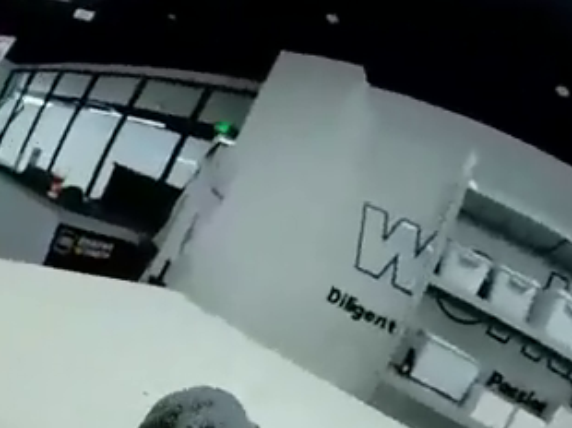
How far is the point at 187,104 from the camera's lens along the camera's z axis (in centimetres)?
417.3

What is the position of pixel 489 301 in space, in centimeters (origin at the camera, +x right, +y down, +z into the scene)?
(117.3, 43.2, 195.9)

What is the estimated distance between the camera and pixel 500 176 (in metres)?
2.566

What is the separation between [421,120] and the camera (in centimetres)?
280.9

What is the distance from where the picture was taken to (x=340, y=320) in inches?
102.97

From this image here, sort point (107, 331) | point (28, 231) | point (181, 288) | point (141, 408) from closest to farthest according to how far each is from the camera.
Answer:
1. point (141, 408)
2. point (107, 331)
3. point (28, 231)
4. point (181, 288)

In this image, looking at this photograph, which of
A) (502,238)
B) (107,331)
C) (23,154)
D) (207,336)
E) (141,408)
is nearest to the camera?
(141,408)

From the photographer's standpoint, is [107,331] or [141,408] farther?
[107,331]

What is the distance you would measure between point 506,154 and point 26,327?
302.6cm

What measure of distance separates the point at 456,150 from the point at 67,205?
105.39 inches

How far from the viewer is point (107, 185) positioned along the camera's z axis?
392.5cm

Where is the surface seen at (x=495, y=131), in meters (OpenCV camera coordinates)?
(1.616, -0.674, 2.645)

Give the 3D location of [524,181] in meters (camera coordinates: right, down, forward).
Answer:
(1.780, -0.309, 2.501)

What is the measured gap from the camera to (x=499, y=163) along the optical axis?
2591 millimetres

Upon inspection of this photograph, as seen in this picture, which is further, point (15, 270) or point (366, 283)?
point (366, 283)

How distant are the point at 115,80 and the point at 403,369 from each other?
475.5 centimetres

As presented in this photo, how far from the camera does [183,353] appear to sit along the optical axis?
661mm

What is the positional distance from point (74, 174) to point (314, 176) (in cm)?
329.0

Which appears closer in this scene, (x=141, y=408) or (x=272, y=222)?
(x=141, y=408)

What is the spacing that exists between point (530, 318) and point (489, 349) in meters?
0.497

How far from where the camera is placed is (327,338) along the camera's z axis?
8.525ft

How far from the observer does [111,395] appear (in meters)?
0.389

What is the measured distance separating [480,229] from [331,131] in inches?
50.80
